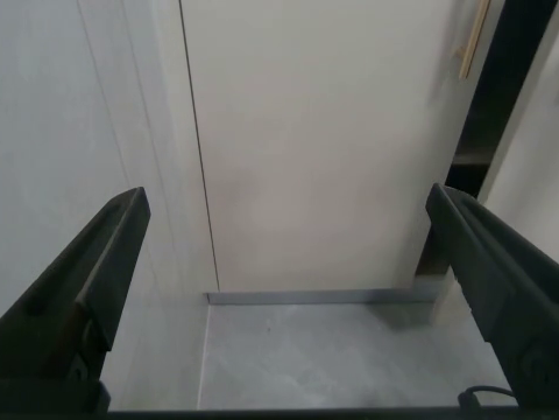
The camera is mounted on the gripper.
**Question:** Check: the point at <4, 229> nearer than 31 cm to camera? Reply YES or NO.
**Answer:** YES

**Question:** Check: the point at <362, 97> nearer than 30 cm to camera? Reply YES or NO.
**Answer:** NO

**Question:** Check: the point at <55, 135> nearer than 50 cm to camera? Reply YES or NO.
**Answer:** YES

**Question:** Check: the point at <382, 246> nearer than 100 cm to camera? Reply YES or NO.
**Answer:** YES

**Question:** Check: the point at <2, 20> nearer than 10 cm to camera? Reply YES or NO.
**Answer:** NO

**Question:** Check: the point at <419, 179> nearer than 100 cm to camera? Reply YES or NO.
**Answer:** YES

